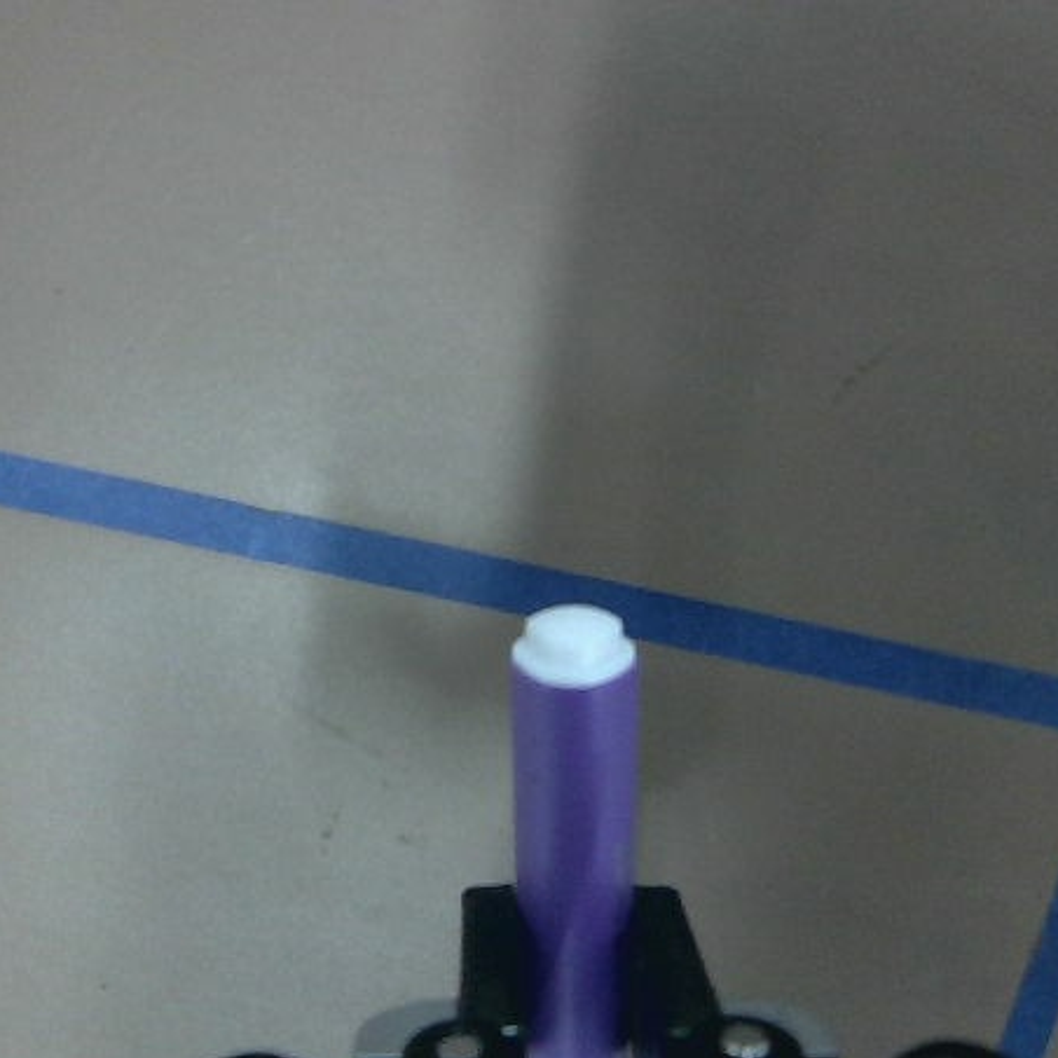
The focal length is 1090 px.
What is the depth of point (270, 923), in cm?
21.6
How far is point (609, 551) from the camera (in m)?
0.20
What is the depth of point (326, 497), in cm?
19.9
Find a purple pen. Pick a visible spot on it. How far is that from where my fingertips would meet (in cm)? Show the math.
Where the fingertips would meet: pixel (570, 955), depth ≈ 16.0 cm
Purple pen: pixel (569, 656), depth ≈ 13.9 cm
Forward = object depth - fingertip depth = 13.9 - 16.0 = -2.1 cm
Right of the fingertips ≈ -0.2 cm
Down from the fingertips ≈ -4.6 cm
Straight-line distance = √(forward² + right² + down²) = √((-2.1)² + (-0.2)² + (-4.6)²) = 5.1 cm
